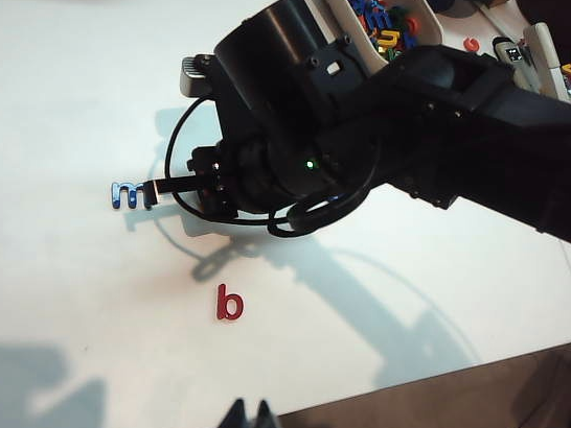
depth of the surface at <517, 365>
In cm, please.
roughly 145.8 cm
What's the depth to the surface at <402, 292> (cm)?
roughly 50.3 cm
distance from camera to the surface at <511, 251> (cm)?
roughly 57.9 cm
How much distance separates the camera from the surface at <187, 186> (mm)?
roughly 371 mm
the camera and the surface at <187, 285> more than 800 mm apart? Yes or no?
no
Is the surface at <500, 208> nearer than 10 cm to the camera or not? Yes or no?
no
